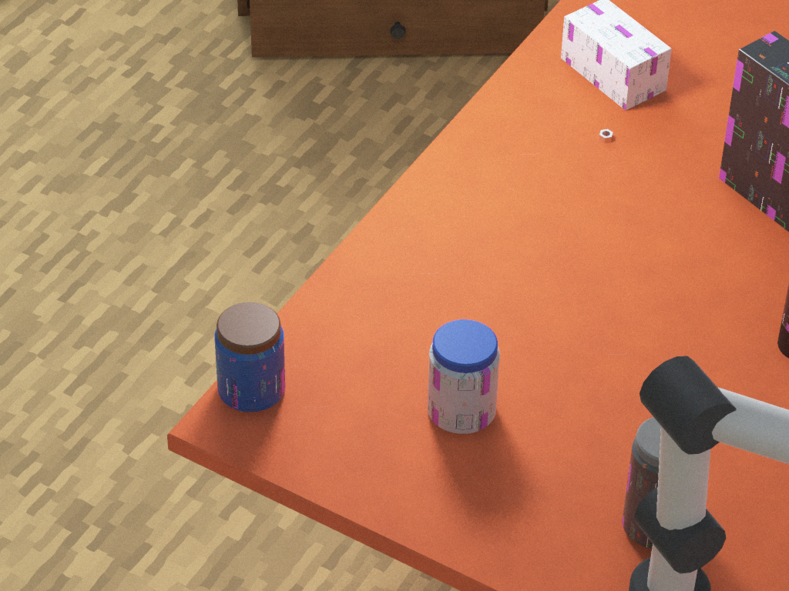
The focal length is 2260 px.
Camera distance of the jar at x=250, y=357? Round it. -> ~2.6 m
farther from camera: the nut at x=606, y=138 or the point at x=149, y=5? -> The point at x=149, y=5
The box at x=616, y=53 is how far from the camera? Round it. -> ~3.0 m
